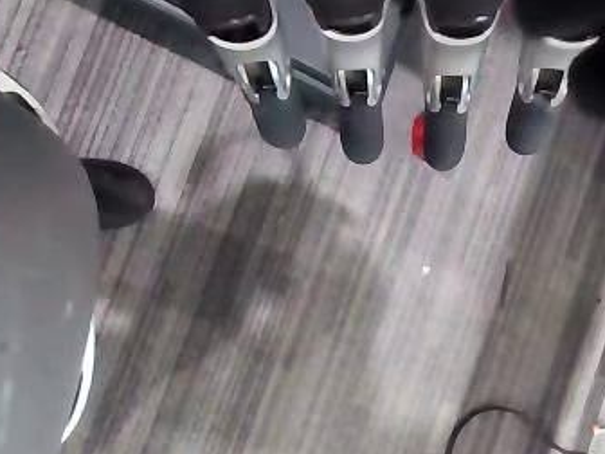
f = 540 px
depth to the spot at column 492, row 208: 0.676 m.
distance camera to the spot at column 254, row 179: 0.623 m.
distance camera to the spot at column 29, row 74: 0.587 m.
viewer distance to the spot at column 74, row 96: 0.593 m.
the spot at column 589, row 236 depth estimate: 0.703 m.
